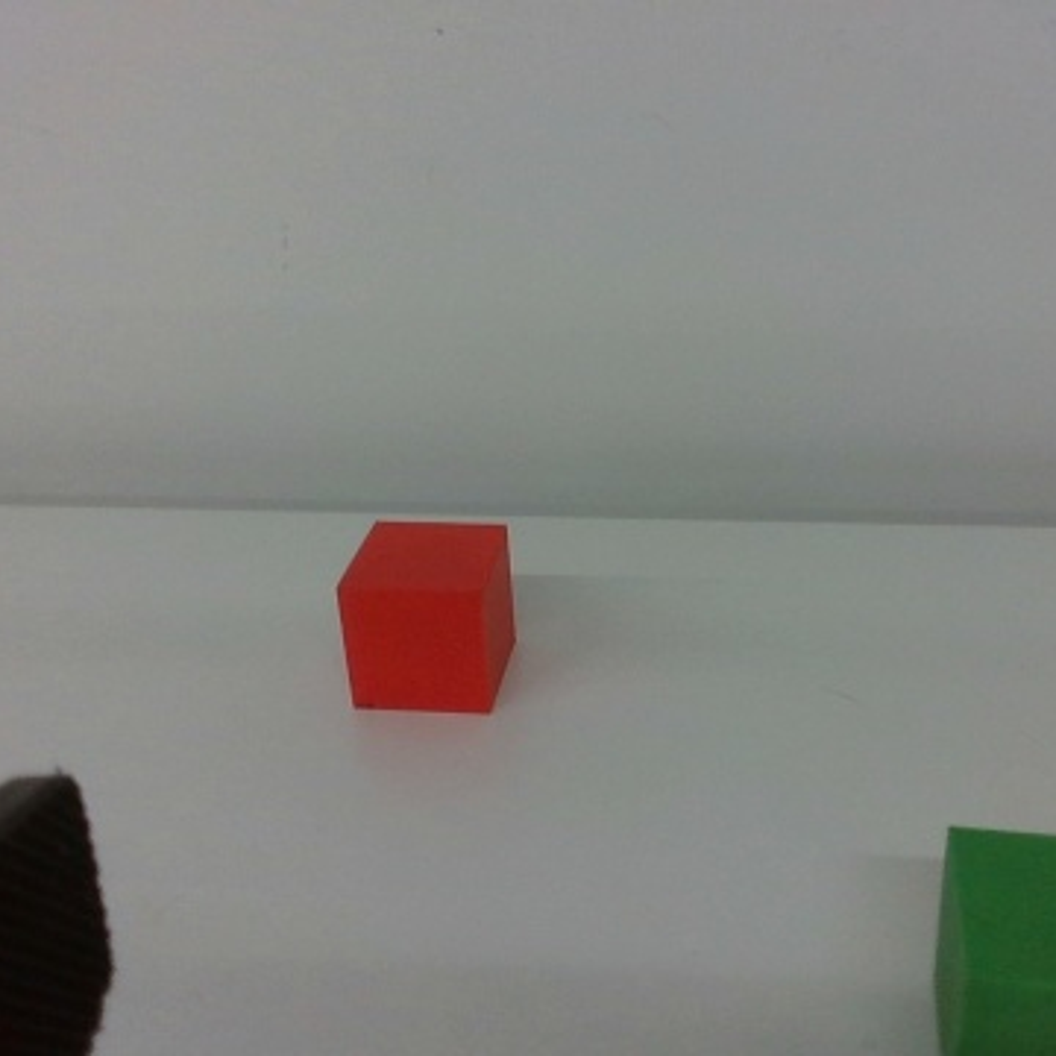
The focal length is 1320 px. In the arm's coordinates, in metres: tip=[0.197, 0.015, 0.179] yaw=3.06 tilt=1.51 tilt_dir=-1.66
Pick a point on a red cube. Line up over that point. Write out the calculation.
Red cube: at (423, 617)
Going straight down, the gripper lands: below the picture
Gap right in the picture ≈ -0.056 m
Gap up in the picture ≈ 0.297 m
Picture right, in the arm's axes = (cos(yaw), sin(yaw)) = (cos(3.06), sin(3.06)) = (-0.997, 0.082)
Picture up, in the arm's axes = (-sin(yaw), cos(yaw)) = (-0.082, -0.997)
Move = gap right · picture right + gap up · picture up = -0.056 · (-0.997, 0.082) + 0.297 · (-0.082, -0.997) = (0.031, -0.301) m
New position = tip + move = (0.197, 0.015) + (0.031, -0.301) = (0.228, -0.286) m
Length of the move = √(0.031² + (-0.301)²) = 0.303 m
Lined up before moving (within 0.02 m)? 0.303 ≥ 0.02, so no
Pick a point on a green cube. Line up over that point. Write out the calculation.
Green cube: at (1048, 937)
Going straight down, the gripper lands: below the picture
Gap right in the picture ≈ 0.094 m
Gap up in the picture ≈ 0.130 m
Picture right, in the arm's axes = (cos(yaw), sin(yaw)) = (cos(3.06), sin(3.06)) = (-0.997, 0.082)
Picture up, in the arm's axes = (-sin(yaw), cos(yaw)) = (-0.082, -0.997)
Move = gap right · picture right + gap up · picture up = 0.094 · (-0.997, 0.082) + 0.130 · (-0.082, -0.997) = (-0.104, -0.122) m
New position = tip + move = (0.197, 0.015) + (-0.104, -0.122) = (0.093, -0.107) m
Length of the move = √((-0.104)² + (-0.122)²) = 0.160 m
Lined up before moving (within 0.02 m)? 0.160 ≥ 0.02, so no
